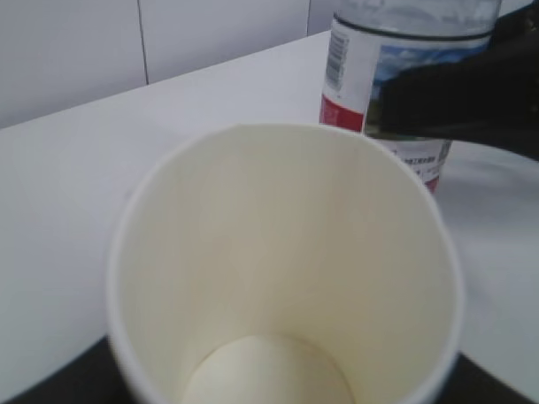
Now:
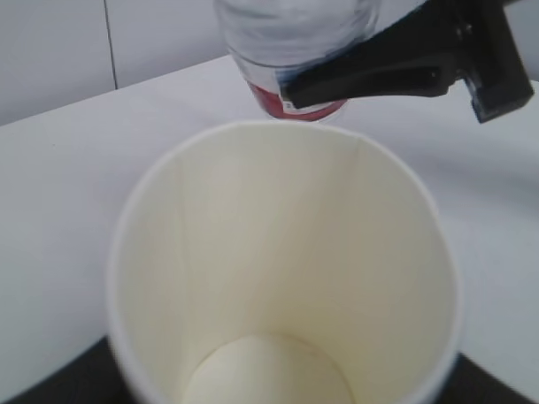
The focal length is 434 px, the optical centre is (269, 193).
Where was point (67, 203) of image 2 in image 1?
[108, 176]
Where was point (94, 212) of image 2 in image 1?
[131, 183]
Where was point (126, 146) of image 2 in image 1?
[157, 131]
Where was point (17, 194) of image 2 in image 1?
[63, 168]
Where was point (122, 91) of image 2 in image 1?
[151, 87]
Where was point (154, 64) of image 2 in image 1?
[180, 63]
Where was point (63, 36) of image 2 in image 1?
[100, 35]
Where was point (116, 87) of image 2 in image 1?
[147, 82]
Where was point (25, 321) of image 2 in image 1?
[76, 265]
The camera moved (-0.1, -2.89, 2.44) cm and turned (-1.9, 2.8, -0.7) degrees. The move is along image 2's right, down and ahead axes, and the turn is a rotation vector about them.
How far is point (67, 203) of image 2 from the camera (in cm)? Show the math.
In image 1: (108, 176)
Lens distortion: small
Without the rotation = (108, 176) rotated by (1.9, -2.8, 0.7) degrees = (83, 159)
Parallax in y = 159 - 203 = -44 px
Pixels from centre = 159 - 193 = -34 px
Depth = (focal length * move down - pixels from centre * move ahead) / parallax = (434 * (-2.89) - (-34) * 2.44) / (-44) = (-1254.26 - (-82.96)) / (-44) = -1171.3 / (-44) = 26.6 cm
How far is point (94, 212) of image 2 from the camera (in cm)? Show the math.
In image 1: (131, 183)
Lens distortion: small
Without the rotation = (131, 183) rotated by (1.9, -2.8, 0.7) degrees = (107, 166)
Parallax in y = 166 - 212 = -46 px
Pixels from centre = 166 - 193 = -27 px
Depth = (focal length * move down - pixels from centre * move ahead) / parallax = (434 * (-2.89) - (-27) * 2.44) / (-46) = (-1254.26 - (-65.88)) / (-46) = -1188.38 / (-46) = 25.8 cm
